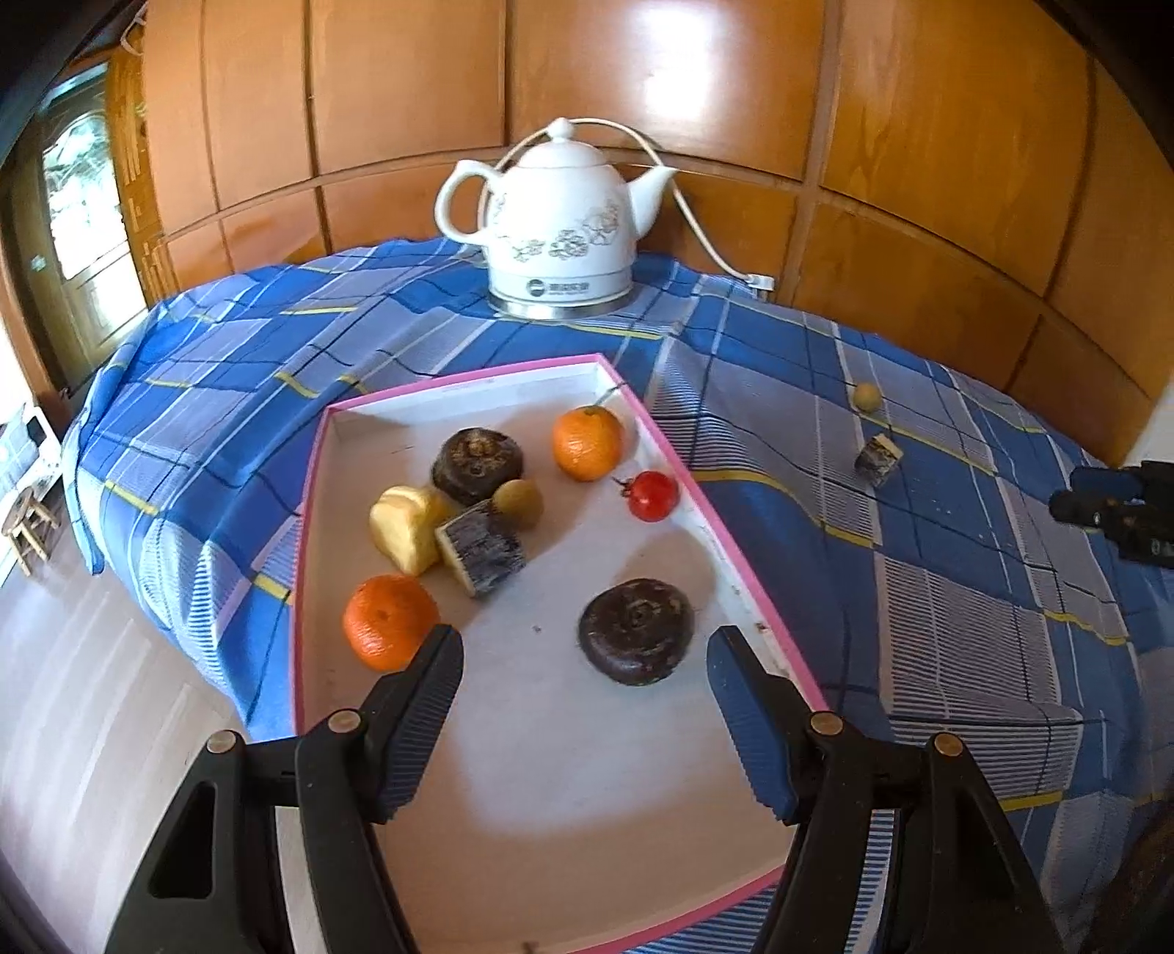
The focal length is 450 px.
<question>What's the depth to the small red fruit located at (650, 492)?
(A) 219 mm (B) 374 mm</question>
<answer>(A) 219 mm</answer>
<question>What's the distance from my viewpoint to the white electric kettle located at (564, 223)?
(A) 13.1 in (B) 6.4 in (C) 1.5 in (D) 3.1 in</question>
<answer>(A) 13.1 in</answer>
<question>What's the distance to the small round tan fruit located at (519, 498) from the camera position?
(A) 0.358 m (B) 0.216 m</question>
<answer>(B) 0.216 m</answer>
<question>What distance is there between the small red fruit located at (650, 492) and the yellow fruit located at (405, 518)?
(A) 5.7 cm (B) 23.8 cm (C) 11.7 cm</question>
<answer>(C) 11.7 cm</answer>
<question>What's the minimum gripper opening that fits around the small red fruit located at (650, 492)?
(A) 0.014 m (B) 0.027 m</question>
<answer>(B) 0.027 m</answer>
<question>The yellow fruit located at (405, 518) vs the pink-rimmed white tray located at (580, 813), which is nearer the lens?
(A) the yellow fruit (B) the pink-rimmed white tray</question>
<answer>(B) the pink-rimmed white tray</answer>
